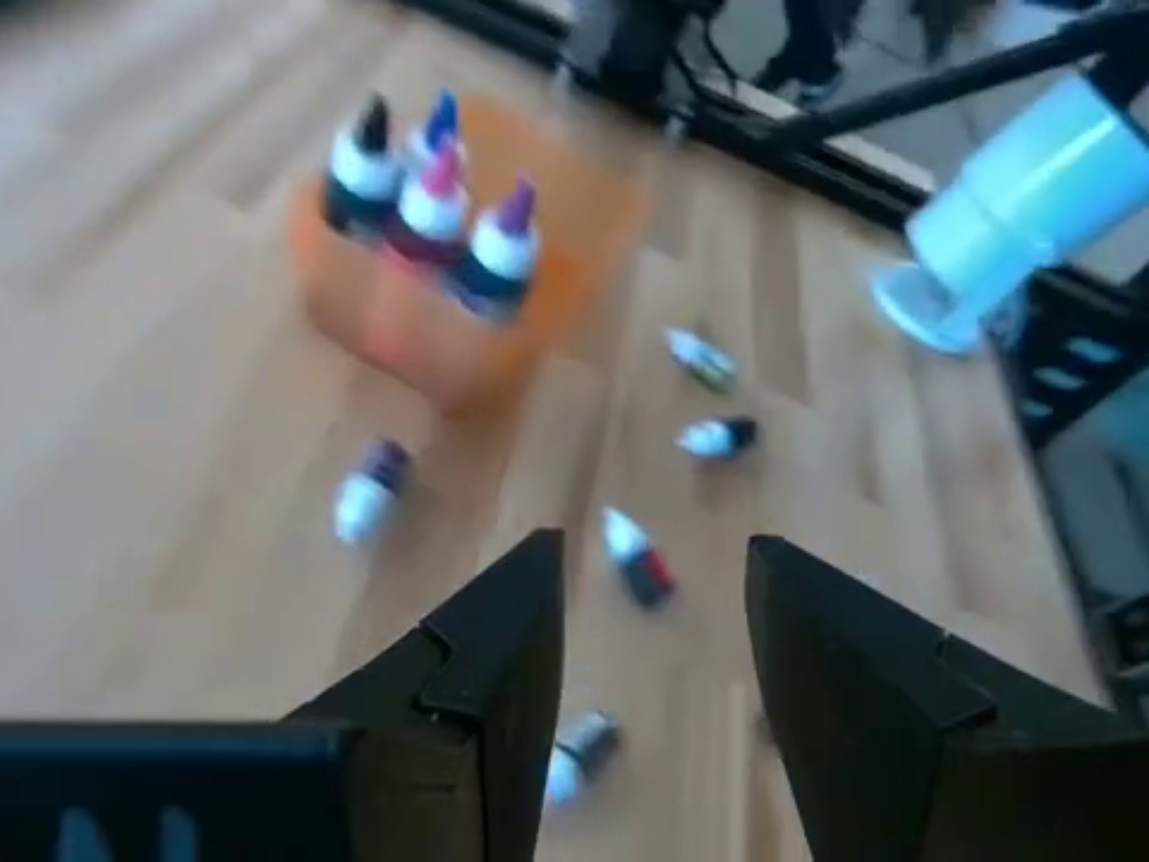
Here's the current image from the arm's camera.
With the orange tray at pixel (384,310) as the reference, is the bottle at pixel (362,166) down or up on screen?
=> Up
Would a finger opening of 70mm be wide enough for the bottle at pixel (362,166)? Reply YES or NO.
=> YES
Would the orange tray at pixel (384,310) have to shift to the right or to the left to be centred horizontally in the shot?
=> Right
Which way must the bottle at pixel (362,166) move to be centred horizontally in the photo, right or left?
=> Right
